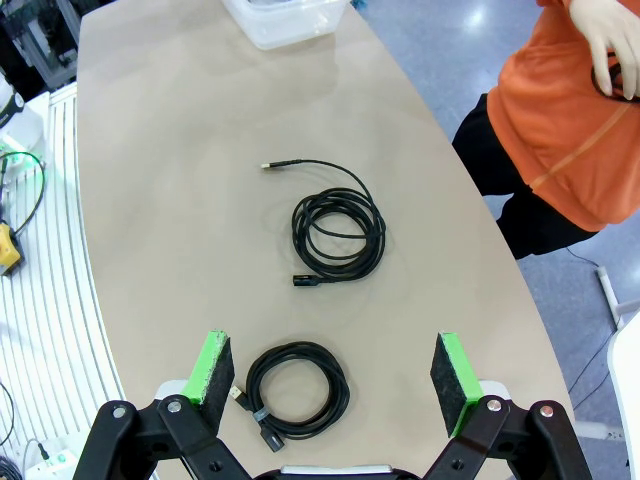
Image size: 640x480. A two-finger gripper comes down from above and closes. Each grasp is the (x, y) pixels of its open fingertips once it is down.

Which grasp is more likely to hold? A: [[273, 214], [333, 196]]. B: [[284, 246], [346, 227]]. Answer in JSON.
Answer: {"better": "B", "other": "slips"}

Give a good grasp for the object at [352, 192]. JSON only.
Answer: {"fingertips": [[330, 249], [341, 223]]}

